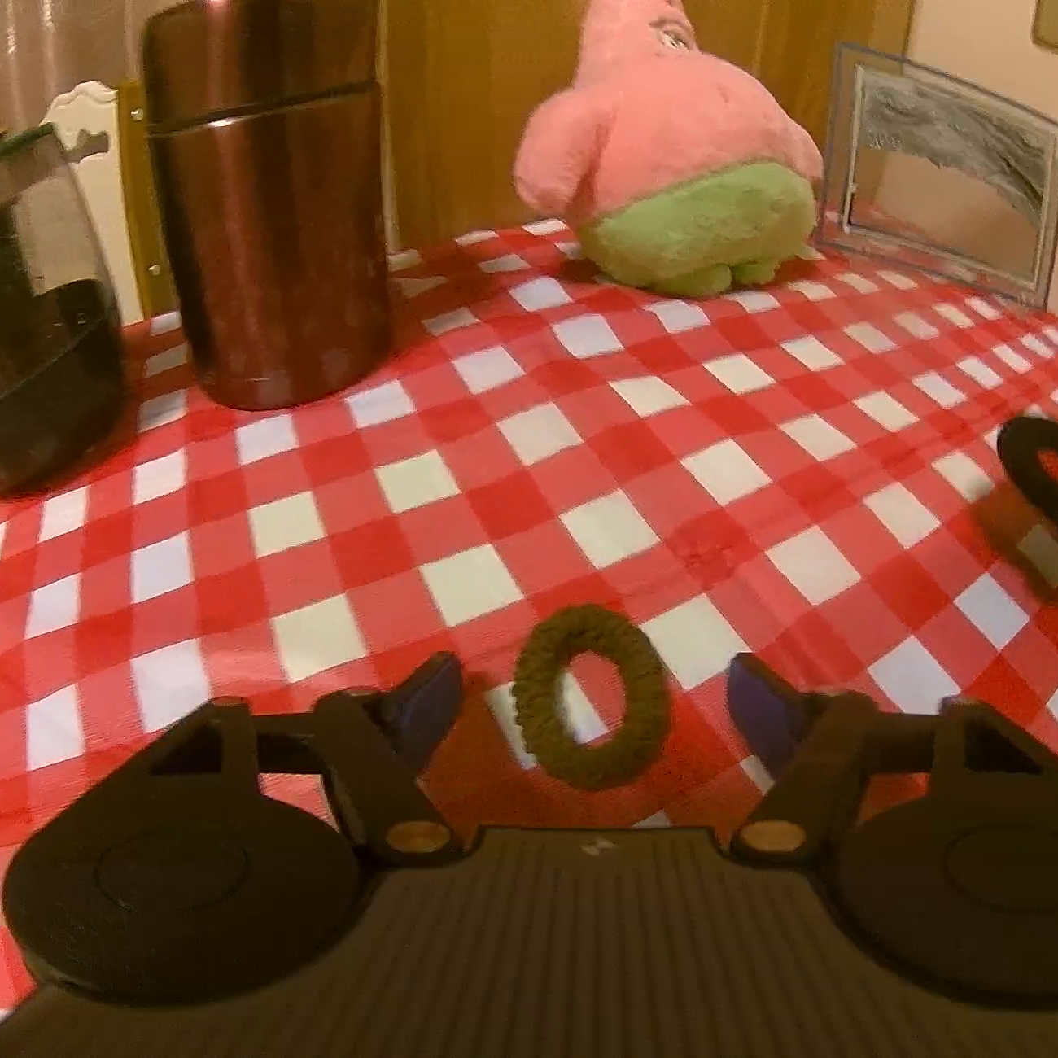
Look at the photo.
Prompt: The dark olive scrunchie width? I need it in cm. Tell me briefly.
Response: About 4.4 cm, judging by the image.

